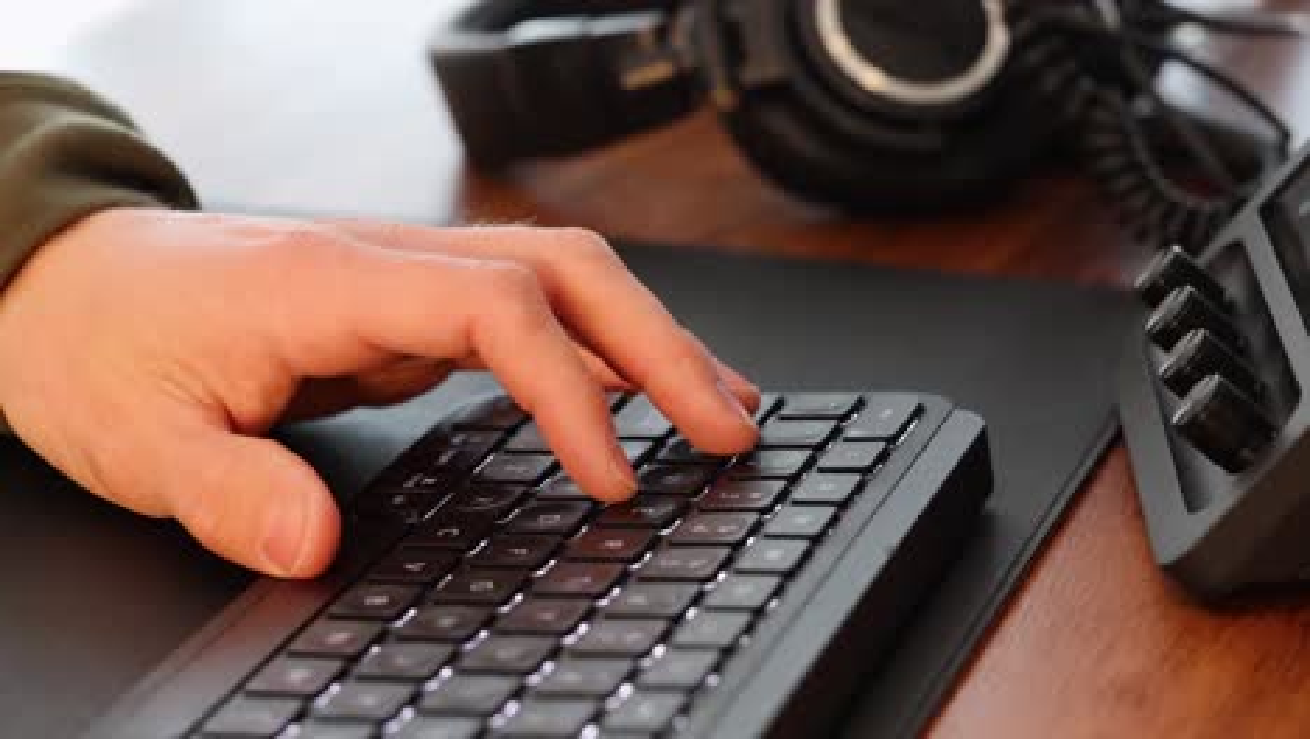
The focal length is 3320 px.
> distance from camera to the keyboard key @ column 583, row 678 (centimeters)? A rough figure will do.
50
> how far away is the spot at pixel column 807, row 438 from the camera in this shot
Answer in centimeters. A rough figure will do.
56
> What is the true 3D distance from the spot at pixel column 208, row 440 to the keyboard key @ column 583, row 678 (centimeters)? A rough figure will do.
10
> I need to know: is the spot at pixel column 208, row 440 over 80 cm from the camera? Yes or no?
no
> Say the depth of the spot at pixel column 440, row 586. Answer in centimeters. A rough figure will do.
54
